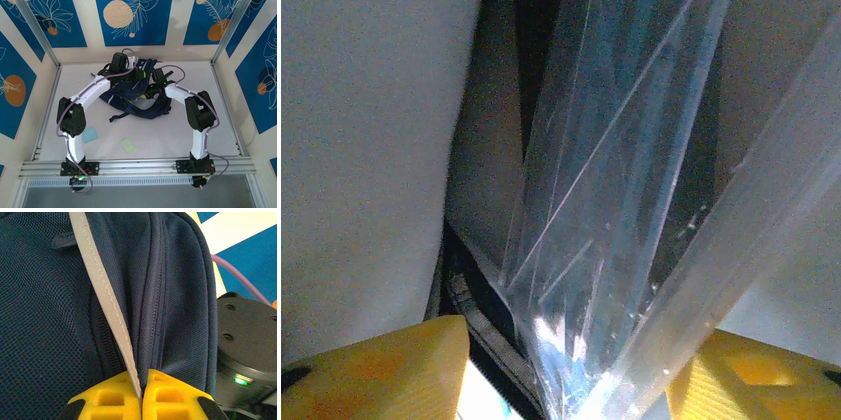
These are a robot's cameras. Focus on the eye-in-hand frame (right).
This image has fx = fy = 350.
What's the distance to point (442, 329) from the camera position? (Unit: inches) 3.2
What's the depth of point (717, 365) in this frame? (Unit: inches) 2.6
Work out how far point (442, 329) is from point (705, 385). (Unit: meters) 0.058
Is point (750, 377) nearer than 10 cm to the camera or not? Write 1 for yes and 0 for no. 1
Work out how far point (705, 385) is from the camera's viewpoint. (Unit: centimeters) 6.6
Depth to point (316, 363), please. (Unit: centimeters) 6.6
